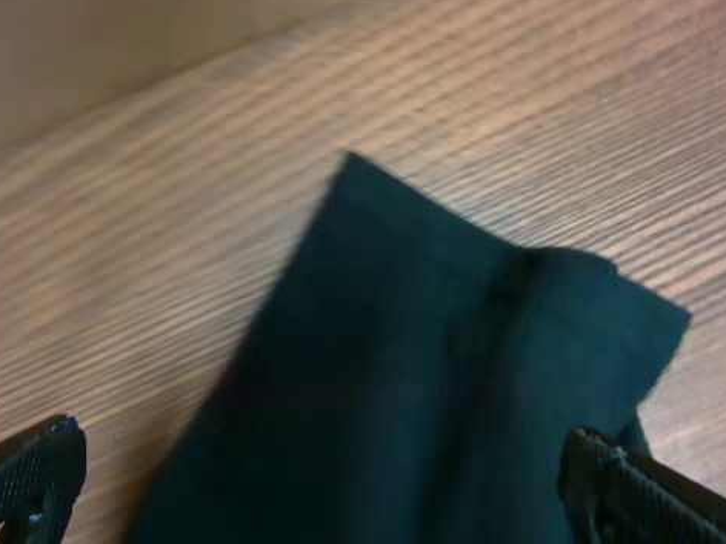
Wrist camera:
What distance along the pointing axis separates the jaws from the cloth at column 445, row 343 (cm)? 7.7 cm.
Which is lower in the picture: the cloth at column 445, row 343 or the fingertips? The fingertips.
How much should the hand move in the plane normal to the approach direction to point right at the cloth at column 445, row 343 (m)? 0.043 m right, then 0.029 m down.
